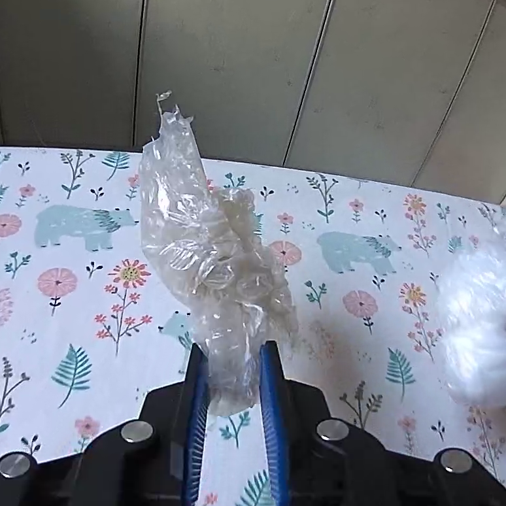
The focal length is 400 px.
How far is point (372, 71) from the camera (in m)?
0.853
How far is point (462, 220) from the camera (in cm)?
31.3
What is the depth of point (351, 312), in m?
0.233
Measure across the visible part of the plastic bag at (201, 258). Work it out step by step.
Actual size ≈ 3.7 cm
Endpoints: (160, 276), (256, 235)
Size in pixels = √((256 - 160)² + (276 - 235)²) = 104 px
